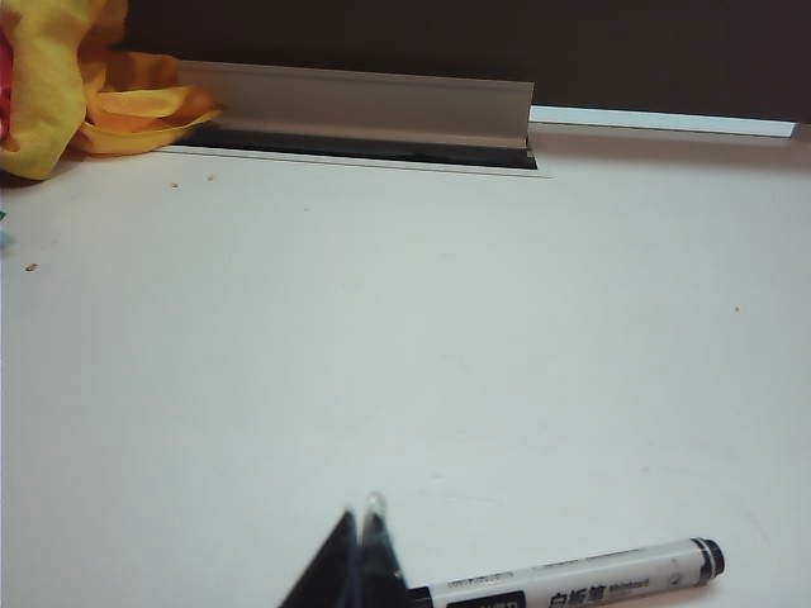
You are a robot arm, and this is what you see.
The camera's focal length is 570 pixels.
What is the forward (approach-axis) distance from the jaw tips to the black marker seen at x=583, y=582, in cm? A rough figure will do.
About 7 cm along the axis.
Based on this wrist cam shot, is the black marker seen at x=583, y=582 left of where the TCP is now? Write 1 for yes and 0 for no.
0
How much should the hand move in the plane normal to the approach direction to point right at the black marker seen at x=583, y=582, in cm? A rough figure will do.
Go 7 cm right and 11 cm down.
